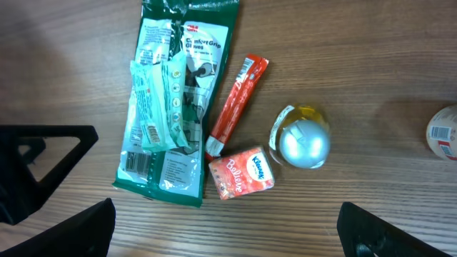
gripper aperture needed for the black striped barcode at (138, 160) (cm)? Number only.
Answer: 3.4
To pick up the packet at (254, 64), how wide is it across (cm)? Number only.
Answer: 2.6
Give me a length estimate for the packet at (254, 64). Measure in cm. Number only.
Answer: 15.4
